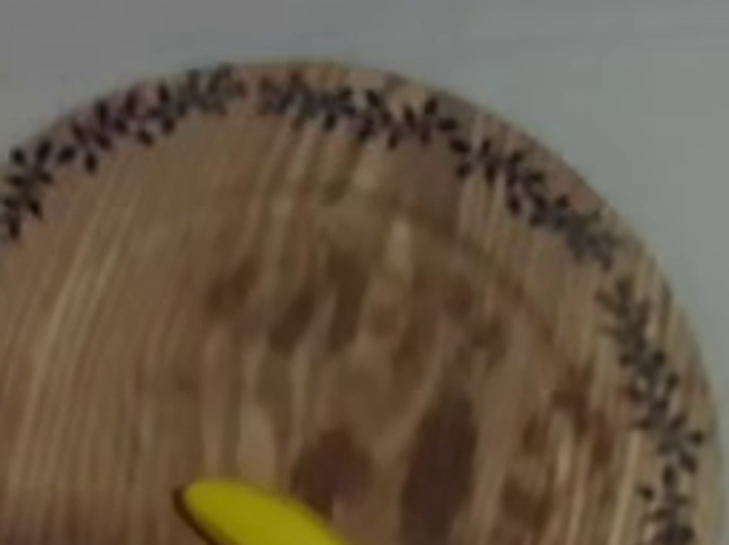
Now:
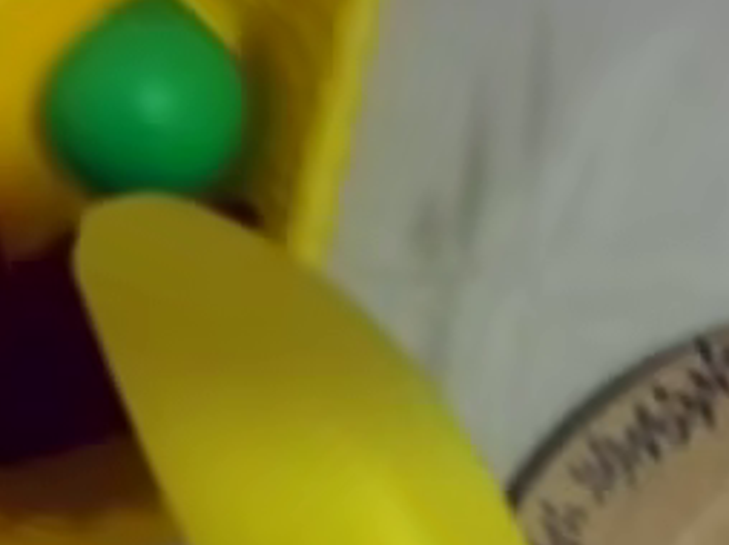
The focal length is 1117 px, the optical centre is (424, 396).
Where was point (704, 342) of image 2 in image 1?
[19, 151]
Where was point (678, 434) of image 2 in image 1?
[8, 232]
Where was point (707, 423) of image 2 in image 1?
[34, 214]
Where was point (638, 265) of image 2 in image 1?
out of view
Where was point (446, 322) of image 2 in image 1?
out of view
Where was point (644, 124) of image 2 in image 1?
out of view
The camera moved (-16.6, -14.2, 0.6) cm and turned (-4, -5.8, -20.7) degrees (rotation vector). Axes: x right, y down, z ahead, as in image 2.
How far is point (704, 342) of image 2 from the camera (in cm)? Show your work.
Match in image 1: (19, 151)
Lens distortion: too large to triangulate
Depth by eye ~ 39.3 cm
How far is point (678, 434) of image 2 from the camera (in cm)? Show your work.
Match in image 1: (8, 232)
Lens distortion: too large to triangulate
Depth by eye ~ 38.7 cm
